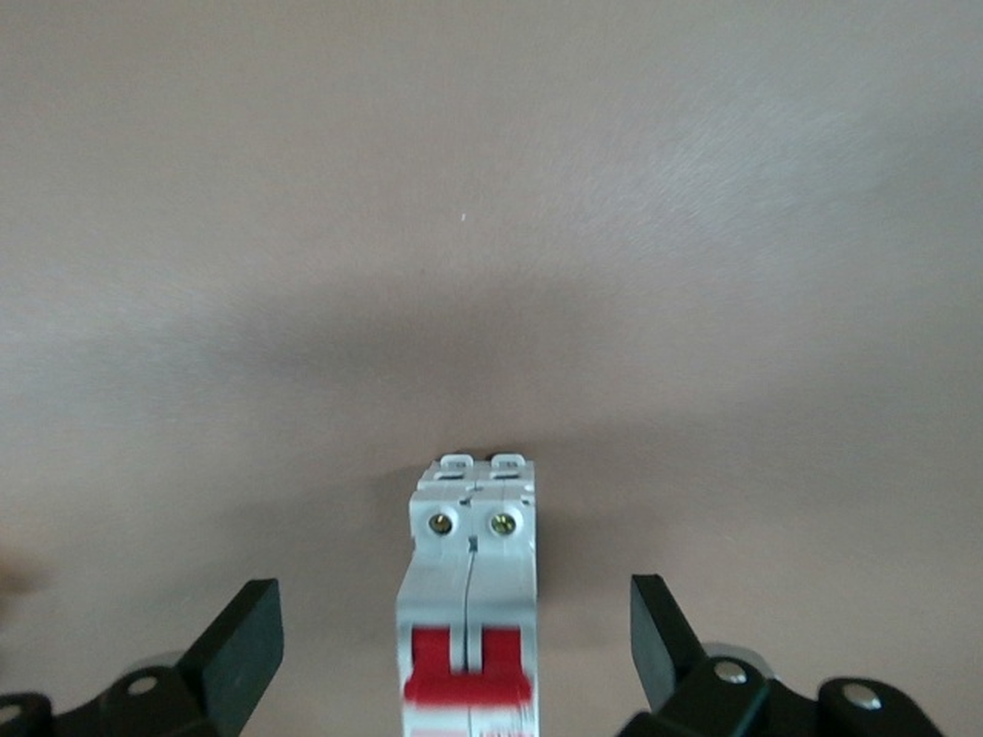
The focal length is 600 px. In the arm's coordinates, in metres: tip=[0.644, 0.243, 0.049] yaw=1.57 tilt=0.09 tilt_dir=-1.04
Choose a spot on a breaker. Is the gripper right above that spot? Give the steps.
Breaker: at (466, 602)
Spot straight below the gripper: (456, 587)
Offset right in the picture ≈ 0.004 m
Offset up in the picture ≈ 0.000 m
Picture right, in the arm's axes = (cos(yaw), sin(yaw)) = (cos(1.57), sin(1.57)) = (0.001, 1.000)
Picture up, in the arm's axes = (-sin(yaw), cos(yaw)) = (-1.000, 0.001)
Move = offset right × picture right + offset up × picture up = 0.004 × (0.001, 1.000) + 0.000 × (-1.000, 0.001) = (0.000, 0.004) m
Target = tip + move = (0.644, 0.243) + (0.000, 0.004) = (0.644, 0.247) m
Length of the move = √(0.000² + 0.004²) = 0.004 m
Lined up (within 0.02 m)? 0.004 < 0.02, so yes
